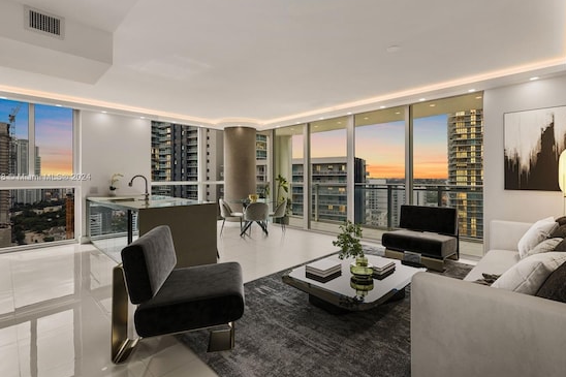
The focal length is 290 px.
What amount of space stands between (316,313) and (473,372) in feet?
4.87

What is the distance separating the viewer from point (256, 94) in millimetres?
5087

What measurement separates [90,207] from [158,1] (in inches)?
185

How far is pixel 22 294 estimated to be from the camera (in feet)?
10.9

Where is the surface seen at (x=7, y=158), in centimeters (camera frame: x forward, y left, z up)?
(521, 485, 54)

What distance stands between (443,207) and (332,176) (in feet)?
8.39

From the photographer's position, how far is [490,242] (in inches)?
150

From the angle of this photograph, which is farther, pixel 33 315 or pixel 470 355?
pixel 33 315

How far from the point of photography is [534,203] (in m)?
3.88

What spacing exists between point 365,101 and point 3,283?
19.8 ft

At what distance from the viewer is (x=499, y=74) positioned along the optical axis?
3.91m

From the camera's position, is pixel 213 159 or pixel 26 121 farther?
pixel 213 159

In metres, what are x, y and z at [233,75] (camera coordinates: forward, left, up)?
(4.09, 0.69, 1.61)

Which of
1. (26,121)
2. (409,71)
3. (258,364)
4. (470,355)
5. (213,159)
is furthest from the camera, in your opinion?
(213,159)

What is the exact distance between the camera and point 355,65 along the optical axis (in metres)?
3.69

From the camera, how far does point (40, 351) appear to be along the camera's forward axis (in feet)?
7.44

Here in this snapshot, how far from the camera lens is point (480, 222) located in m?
4.61

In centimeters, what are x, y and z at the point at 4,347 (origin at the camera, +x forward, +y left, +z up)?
(232, 212, -121)

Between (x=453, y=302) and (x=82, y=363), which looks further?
(x=82, y=363)

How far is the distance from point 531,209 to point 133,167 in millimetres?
7175

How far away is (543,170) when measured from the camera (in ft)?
12.4

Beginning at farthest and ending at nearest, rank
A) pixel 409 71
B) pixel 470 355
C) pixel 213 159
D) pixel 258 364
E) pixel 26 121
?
1. pixel 213 159
2. pixel 26 121
3. pixel 409 71
4. pixel 258 364
5. pixel 470 355

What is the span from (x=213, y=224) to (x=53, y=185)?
3640 mm
